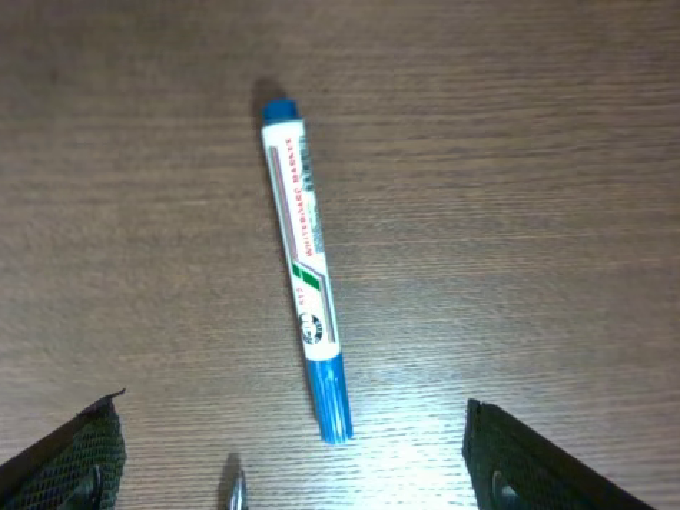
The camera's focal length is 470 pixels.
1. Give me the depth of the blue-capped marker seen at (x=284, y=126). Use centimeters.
About 17.2 cm.
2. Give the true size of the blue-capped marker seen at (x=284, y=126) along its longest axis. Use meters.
0.141 m, roughly.
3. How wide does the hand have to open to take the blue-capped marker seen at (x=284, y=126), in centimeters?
Around 1.5 cm, I'd say.
